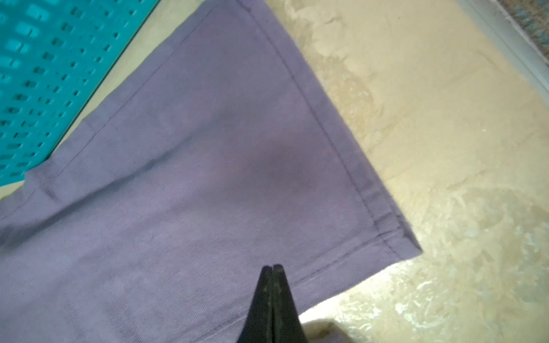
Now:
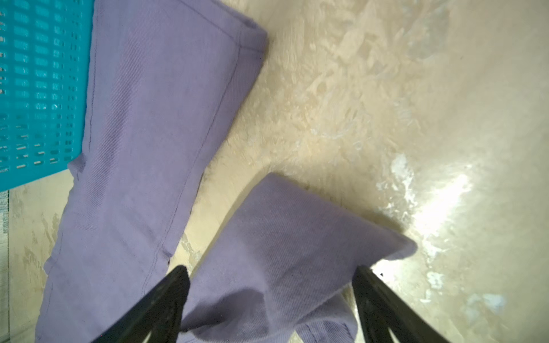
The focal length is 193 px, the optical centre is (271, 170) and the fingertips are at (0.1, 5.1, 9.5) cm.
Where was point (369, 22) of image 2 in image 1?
[490, 243]
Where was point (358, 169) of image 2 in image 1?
out of view
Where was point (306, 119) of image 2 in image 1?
[394, 292]
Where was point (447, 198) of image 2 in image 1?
out of view
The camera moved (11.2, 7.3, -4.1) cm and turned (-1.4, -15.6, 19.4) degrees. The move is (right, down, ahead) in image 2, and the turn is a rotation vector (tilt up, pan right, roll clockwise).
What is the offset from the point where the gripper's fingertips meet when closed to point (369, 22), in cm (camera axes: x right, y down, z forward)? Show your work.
Same point in image 1: (490, 243)
Lens distortion: small
Without the rotation = (490, 243) rotated by (1.4, 15.6, -19.4) degrees = (690, 146)
Disparity in x = 690 - 369 = 321 px
Pixels from centre = 690 - 271 = 419 px
Depth = (focal length × move right - pixels from centre × move ahead) / disparity = (193 × 11.2 - 419 × (-4.1)) / 321 = (2161.6 - (-1717.9)) / 321 = 3879.5 / 321 = 12.1 cm
Right of the camera ≈ 6.2 cm
Down from the camera ≈ -8.6 cm
From the fingertips = (right, down, depth) - fingertips = (6.2, -8.6, 12.1) - (0.1, 5.1, 9.5) = (6.1, -13.7, 2.6) cm
If I closed now, would that point be between the fingertips? no
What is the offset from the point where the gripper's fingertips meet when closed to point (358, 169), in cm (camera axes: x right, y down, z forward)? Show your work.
Same point in image 1: out of view, so can't triangulate
Estimated depth ≈ 13.5 cm
Right of the camera = (x - centre x) × depth / focal length = (358 - 271) × 13.5 / 193 = 6.1 cm
Down from the camera = (y - centre y) × depth / focal length = (169 - 170) × 13.5 / 193 = -0.1 cm
From the fingertips = (right, down, depth) - fingertips = (6.1, -0.1, 13.5) - (0.1, 5.1, 9.5) = (6.0, -5.2, 4.0) cm
If I closed now, would that point be between the fingertips? no
